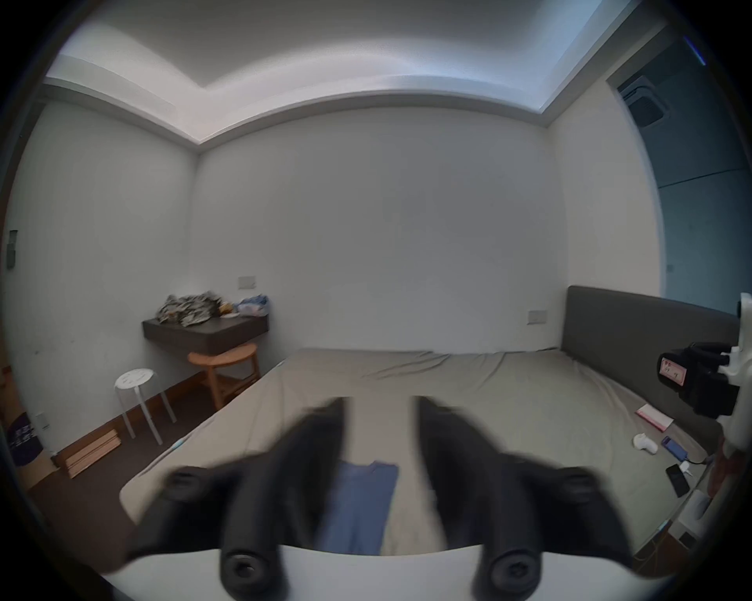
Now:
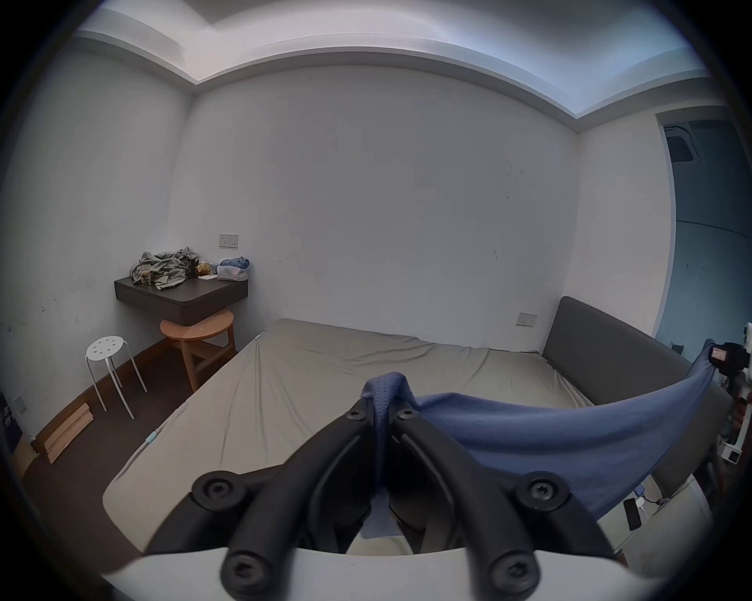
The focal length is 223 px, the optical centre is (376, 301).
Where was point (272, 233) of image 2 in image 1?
[285, 270]
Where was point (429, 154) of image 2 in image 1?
[414, 179]
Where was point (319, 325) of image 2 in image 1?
[337, 351]
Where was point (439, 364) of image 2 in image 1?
[454, 371]
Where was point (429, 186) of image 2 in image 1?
[419, 208]
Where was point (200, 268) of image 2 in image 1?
[222, 308]
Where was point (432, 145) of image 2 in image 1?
[416, 170]
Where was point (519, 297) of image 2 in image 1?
[525, 296]
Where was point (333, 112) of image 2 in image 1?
[324, 156]
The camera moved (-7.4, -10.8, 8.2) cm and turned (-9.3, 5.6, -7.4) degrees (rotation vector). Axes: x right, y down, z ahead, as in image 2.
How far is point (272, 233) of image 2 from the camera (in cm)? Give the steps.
In image 1: (285, 270)
Lens distortion: too large to triangulate
Estimated depth ≈ 131.5 cm
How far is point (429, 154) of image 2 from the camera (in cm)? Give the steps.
In image 1: (414, 179)
Lens distortion: too large to triangulate
Estimated depth ≈ 114.2 cm
